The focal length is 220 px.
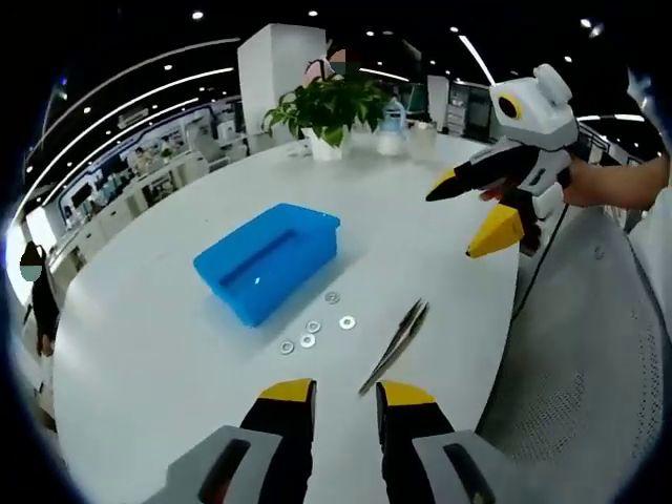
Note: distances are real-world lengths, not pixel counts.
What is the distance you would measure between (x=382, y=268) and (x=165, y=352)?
309mm

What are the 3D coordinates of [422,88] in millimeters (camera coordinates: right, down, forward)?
(609, -1530, 1290)

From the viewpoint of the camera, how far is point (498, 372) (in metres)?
0.179

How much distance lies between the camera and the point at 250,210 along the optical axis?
0.446 metres

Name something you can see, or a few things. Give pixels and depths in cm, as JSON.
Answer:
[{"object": "tweezers", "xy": [396, 344], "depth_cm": 20.5}, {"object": "washers", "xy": [314, 329], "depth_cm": 22.4}, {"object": "container", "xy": [268, 261], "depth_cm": 30.3}]

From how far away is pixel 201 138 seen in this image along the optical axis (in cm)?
191.3

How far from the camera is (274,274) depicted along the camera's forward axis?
0.714 feet

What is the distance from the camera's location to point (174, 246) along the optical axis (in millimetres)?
371

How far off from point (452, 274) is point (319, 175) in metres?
0.462

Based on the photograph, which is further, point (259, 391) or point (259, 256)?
point (259, 256)

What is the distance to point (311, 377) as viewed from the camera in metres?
0.185

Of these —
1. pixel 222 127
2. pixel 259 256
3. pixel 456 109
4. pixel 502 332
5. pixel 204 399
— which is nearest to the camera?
pixel 204 399

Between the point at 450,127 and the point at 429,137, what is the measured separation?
5.677 m

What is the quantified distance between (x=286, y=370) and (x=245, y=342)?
5.9cm

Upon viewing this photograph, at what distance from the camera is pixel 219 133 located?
233.7 cm

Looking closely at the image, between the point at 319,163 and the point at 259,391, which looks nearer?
the point at 259,391

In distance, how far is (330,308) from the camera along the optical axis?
0.798 feet

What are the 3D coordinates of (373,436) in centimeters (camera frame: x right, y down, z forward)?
(1.9, 13.1, 14.3)
